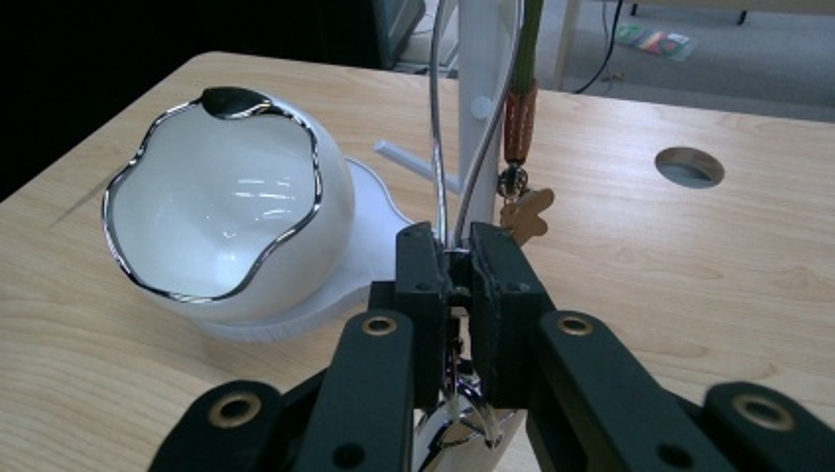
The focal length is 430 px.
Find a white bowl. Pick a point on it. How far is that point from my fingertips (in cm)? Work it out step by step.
Where the fingertips would meet: pixel (450, 260), depth ≈ 11.2 cm
White bowl: pixel (227, 205), depth ≈ 28.5 cm
Ahead = object depth − fingertip depth = 28.5 − 11.2 = 17.3 cm
Right of the fingertips ≈ -13.5 cm
Down from the fingertips ≈ -2.7 cm
Distance = √(ahead² + right² + down²) = √(17.3² + (-13.5)² + (-2.7)²) = 22.1 cm
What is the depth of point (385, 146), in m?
0.207
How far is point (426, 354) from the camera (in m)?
0.080
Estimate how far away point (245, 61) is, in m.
0.505
